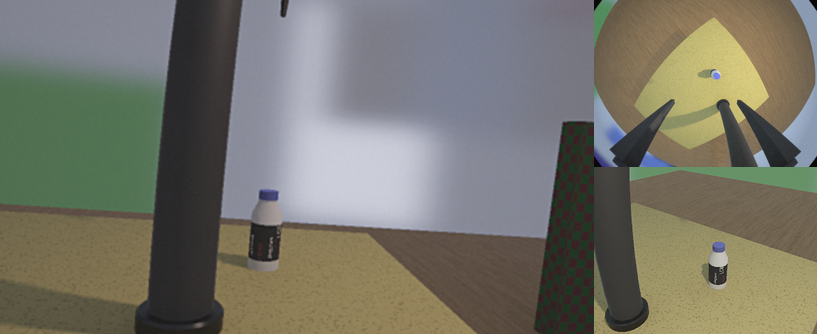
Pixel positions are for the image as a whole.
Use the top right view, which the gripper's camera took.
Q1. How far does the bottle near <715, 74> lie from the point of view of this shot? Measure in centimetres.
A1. around 37.4 cm

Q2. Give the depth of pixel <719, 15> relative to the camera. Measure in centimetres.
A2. around 110.6 cm

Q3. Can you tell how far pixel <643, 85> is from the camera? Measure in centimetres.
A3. around 141.5 cm

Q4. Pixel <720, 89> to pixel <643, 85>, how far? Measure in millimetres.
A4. around 1671 mm

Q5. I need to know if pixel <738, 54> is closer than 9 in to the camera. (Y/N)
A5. N

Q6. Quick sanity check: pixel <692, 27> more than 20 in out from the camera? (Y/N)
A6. Y

